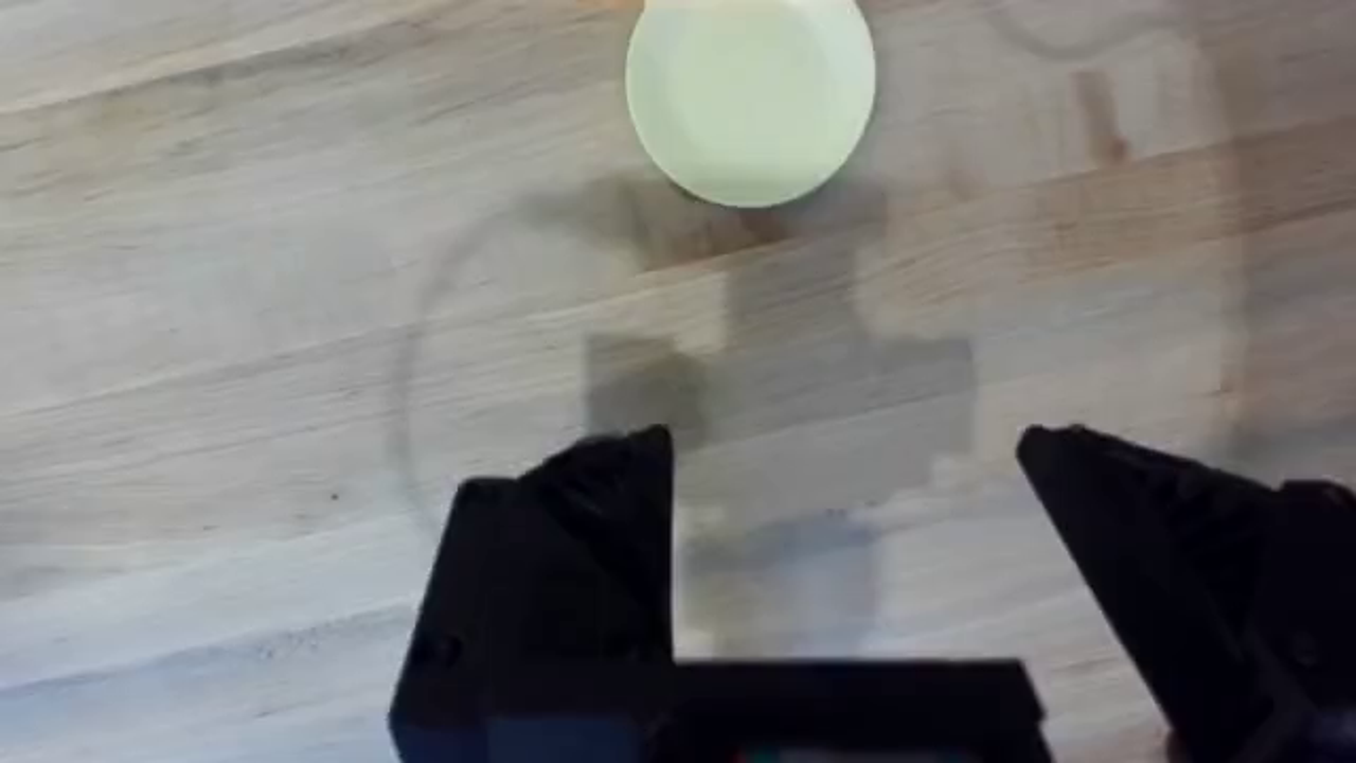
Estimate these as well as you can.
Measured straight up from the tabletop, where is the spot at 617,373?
0.000m.

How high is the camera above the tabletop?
0.379m.

